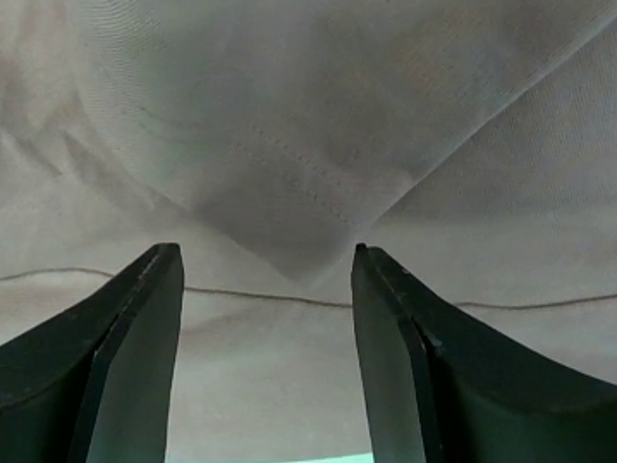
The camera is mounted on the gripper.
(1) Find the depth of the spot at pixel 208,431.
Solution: 208 mm
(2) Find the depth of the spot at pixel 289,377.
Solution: 195 mm
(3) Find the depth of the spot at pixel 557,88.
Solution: 149 mm
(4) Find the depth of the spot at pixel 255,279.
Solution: 175 mm
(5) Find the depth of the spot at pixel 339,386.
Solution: 197 mm
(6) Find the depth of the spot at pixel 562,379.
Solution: 77 mm
